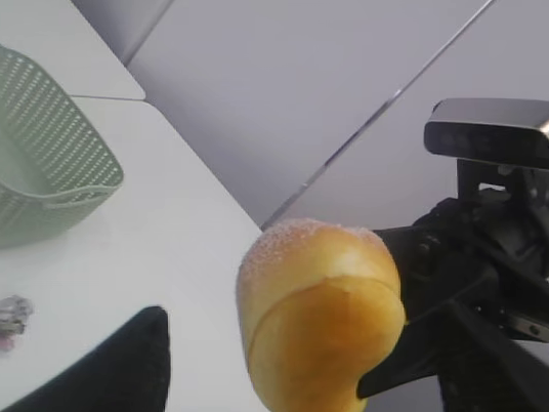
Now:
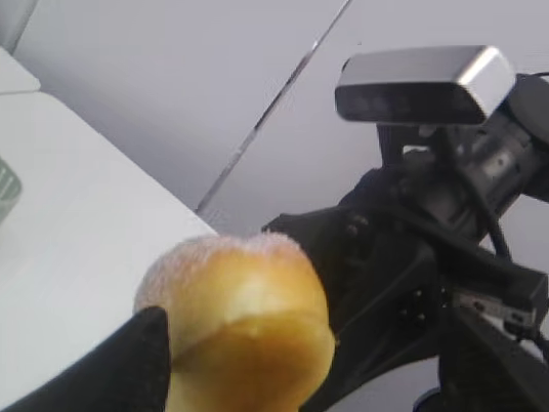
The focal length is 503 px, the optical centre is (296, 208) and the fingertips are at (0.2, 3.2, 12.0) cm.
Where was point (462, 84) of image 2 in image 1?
[543, 132]
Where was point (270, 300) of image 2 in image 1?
[363, 267]
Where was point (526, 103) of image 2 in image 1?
out of view
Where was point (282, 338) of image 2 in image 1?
[367, 299]
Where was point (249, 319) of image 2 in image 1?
[345, 277]
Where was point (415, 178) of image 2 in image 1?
[488, 210]
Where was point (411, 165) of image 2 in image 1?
[485, 200]
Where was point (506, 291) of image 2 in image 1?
out of view
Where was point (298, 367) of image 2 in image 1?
[375, 327]
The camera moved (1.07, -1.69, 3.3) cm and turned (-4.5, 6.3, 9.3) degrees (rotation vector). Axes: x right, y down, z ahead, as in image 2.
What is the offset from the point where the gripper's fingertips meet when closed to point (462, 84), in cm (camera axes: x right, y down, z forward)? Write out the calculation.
In image 1: (543, 132)
Lens distortion: small
With the camera's turn undone = (543, 132) rotated by (4.5, -6.3, -9.3) degrees = (464, 62)
Shift in y = 62 - 84 = -22 px
Pixels from centre = 62 - 208 = -146 px
Depth = (focal length · move down - pixels from centre · move ahead) / shift = (503 · (-1.69) - (-146) · 3.3) / (-22) = (-850.07 - (-481.8)) / (-22) = -368.27 / (-22) = 16.7 cm
Right of the camera = (x - centre x) · depth / focal length = (462 - 296) · 16.7 / 503 = 5.5 cm
Down from the camera = (y - centre y) · depth / focal length = (84 - 208) · 16.7 / 503 = -4.1 cm
From the fingertips = (right, down, depth) - fingertips = (5.5, -4.1, 16.7) - (0.2, 3.2, 12.0) = (5.3, -7.3, 4.7) cm
Is that point where the fingertips would close? no
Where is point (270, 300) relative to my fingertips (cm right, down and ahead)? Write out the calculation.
In image 1: (363, 267)
Lens distortion: small
With the camera's turn undone = (363, 267) rotated by (4.5, -6.3, -9.3) degrees = (313, 220)
Shift in y = 220 - 300 = -80 px
Pixels from centre = 220 - 208 = 12 px
Depth = (focal length · move down - pixels from centre · move ahead) / shift = (503 · (-1.69) - 12 · 3.3) / (-80) = (-850.07 - 39.6) / (-80) = -889.67 / (-80) = 11.1 cm
Right of the camera = (x - centre x) · depth / focal length = (270 - 296) · 11.1 / 503 = -0.6 cm
Down from the camera = (y - centre y) · depth / focal length = (300 - 208) · 11.1 / 503 = 2.0 cm
From the fingertips = (right, down, depth) - fingertips = (-0.6, 2.0, 11.1) - (0.2, 3.2, 12.0) = (-0.8, -1.2, -0.9) cm
Is that point where the fingertips would close? maybe
